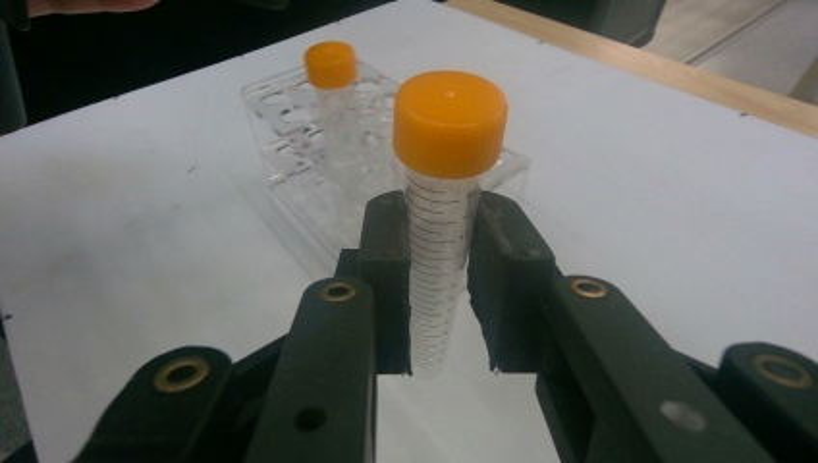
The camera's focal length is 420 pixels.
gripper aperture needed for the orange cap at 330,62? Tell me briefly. Maybe 20 mm.
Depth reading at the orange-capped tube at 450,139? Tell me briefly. Somewhere near 70 mm.
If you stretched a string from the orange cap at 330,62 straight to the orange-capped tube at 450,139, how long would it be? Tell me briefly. Somewhere around 113 mm.
